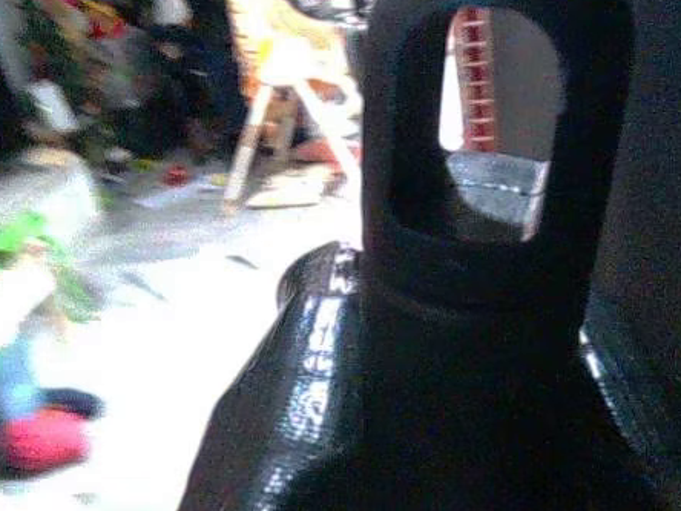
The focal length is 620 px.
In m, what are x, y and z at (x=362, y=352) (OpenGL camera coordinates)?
(0.002, -0.010, -0.068)

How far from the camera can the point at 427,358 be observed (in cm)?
6.1

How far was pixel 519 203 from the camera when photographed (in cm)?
6.1

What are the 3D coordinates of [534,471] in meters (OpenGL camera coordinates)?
(0.021, -0.023, -0.067)

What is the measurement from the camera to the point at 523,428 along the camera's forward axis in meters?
0.063

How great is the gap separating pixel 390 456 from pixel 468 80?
588 mm

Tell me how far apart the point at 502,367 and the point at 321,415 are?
1.9 centimetres

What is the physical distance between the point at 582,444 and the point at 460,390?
0.048ft

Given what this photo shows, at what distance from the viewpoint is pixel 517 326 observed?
0.059m

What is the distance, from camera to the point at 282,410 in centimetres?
6.3

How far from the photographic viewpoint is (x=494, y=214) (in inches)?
2.37

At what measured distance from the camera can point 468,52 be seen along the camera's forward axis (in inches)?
23.61

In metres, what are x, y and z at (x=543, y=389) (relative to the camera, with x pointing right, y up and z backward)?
(0.021, -0.014, -0.062)

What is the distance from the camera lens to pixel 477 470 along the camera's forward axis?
6.5 cm

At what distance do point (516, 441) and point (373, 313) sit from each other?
0.020m

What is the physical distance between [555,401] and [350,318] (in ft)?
0.081

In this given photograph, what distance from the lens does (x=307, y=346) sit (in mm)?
69
